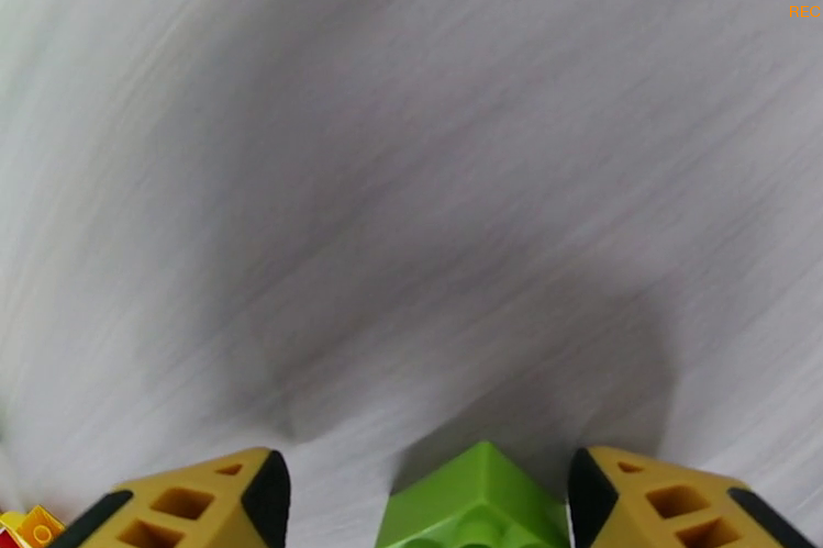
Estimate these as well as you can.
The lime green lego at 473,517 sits 0.7in from the gripper's fingertips.
